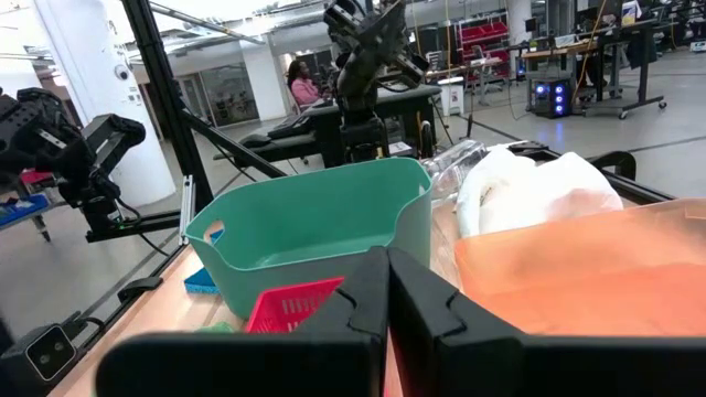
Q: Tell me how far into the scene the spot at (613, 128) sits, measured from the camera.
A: In this image, the depth of the spot at (613, 128) is roughly 387 cm.
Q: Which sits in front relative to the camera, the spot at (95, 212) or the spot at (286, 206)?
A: In the comparison between the spot at (95, 212) and the spot at (286, 206), the closer to the camera is the spot at (286, 206).
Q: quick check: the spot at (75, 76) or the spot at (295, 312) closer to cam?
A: Of the spot at (75, 76) and the spot at (295, 312), the shallower in depth is the spot at (295, 312).
